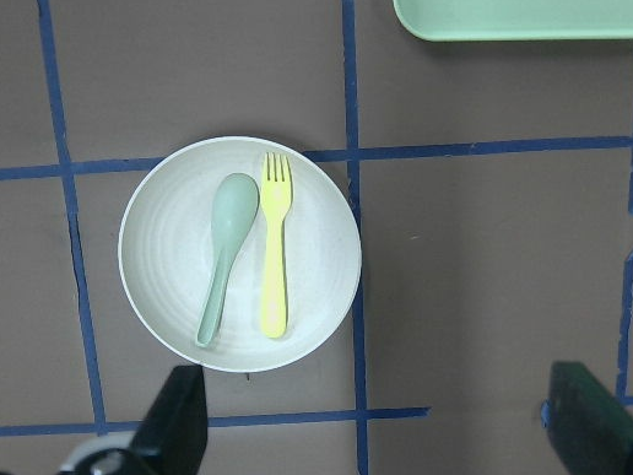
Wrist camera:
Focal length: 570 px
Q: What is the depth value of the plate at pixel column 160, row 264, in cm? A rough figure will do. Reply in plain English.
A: About 50 centimetres from the camera.
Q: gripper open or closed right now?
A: open
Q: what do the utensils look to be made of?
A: plastic, by the look of it
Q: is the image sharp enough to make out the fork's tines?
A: yes, reasonably sharp
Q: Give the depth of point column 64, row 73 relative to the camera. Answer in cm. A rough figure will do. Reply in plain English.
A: About 47 centimetres from the camera.
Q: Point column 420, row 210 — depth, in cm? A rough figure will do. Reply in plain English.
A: Point column 420, row 210 sits about 49 centimetres away.
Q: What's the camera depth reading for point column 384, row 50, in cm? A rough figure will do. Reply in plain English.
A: Maybe 46 centimetres.
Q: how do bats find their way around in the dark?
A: Many bats use echolocation, making calls and listening for the echoes.
